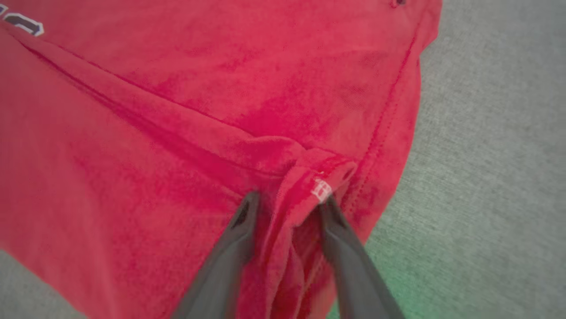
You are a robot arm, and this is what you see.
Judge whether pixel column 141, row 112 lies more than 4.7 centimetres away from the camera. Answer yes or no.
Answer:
Yes
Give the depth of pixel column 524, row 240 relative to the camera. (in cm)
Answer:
9.6
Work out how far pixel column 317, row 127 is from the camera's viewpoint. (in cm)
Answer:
10.9
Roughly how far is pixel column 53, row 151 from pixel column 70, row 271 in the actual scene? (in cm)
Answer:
6.3
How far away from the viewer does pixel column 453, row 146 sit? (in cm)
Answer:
10.7
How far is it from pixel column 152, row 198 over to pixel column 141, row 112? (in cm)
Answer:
4.7
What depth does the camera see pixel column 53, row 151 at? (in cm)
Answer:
11.3
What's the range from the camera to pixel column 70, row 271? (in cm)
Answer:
10.0
